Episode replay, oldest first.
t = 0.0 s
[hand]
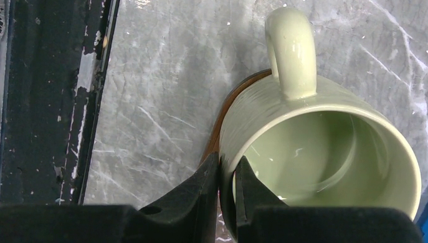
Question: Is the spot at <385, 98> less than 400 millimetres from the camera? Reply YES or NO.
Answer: YES

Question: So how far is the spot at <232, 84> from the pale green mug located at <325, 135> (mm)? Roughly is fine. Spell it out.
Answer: eighty-four millimetres

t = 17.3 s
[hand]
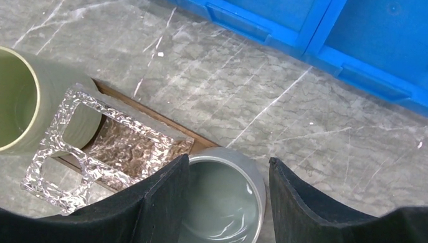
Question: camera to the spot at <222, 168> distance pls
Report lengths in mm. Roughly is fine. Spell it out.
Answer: two hundred eighty-four millimetres

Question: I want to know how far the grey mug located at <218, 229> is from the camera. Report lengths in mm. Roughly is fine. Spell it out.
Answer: two hundred seventy-nine millimetres

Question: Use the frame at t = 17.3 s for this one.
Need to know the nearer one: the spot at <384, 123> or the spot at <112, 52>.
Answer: the spot at <384, 123>

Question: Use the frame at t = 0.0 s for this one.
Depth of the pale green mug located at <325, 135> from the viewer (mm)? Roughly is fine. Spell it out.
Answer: one hundred seventy-nine millimetres

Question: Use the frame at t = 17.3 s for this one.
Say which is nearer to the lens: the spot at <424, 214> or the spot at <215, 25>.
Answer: the spot at <424, 214>

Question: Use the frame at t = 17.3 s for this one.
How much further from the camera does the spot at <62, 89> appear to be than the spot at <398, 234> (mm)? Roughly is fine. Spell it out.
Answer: two hundred twenty-five millimetres

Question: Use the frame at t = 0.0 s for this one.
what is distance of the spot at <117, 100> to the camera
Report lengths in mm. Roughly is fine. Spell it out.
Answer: two hundred twenty-nine millimetres

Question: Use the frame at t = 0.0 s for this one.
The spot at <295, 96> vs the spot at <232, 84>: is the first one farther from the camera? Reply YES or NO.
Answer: NO

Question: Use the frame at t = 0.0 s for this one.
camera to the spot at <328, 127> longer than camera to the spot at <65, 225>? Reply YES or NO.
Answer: YES

